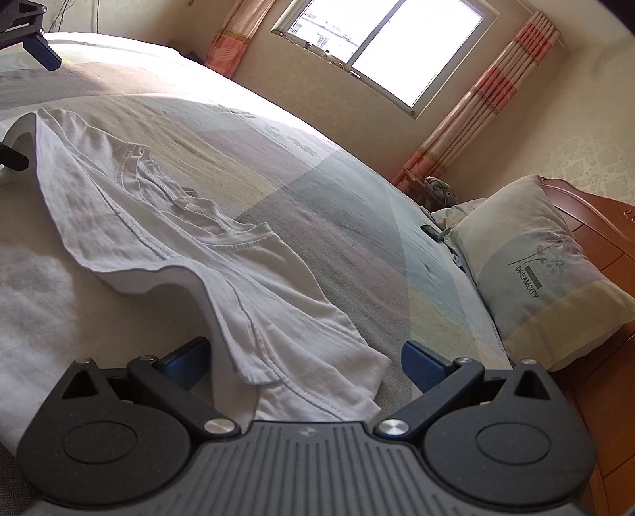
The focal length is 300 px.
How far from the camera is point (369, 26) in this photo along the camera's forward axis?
1765mm

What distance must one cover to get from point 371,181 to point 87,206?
991 millimetres

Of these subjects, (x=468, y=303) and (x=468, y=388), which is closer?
(x=468, y=388)

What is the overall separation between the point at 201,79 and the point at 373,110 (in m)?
1.653

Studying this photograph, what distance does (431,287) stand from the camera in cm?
50.4

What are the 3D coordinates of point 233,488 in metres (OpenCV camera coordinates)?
(-0.012, 0.036, 0.039)

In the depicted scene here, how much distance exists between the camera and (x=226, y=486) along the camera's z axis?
0.039 meters

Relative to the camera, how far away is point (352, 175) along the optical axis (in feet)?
2.796

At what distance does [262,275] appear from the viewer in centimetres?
25.3

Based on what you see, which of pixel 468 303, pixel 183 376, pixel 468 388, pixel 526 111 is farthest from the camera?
pixel 526 111

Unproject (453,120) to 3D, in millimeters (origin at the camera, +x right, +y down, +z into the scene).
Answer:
(1070, -1118, 1779)

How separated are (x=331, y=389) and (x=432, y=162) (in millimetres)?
2206

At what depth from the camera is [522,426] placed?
0.046 metres

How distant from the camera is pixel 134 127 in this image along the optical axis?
1.041 ft

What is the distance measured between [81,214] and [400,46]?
260.8 centimetres

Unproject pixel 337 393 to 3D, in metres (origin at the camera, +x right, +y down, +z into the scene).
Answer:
(0.018, 0.072, 0.166)

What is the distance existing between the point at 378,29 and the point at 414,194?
1454 millimetres

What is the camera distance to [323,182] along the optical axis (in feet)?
1.906

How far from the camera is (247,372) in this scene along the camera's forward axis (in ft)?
0.440

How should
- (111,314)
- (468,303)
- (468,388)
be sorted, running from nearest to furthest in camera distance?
(468,388) → (111,314) → (468,303)

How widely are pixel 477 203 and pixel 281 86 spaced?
177.0 cm

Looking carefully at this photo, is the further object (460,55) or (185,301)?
(460,55)
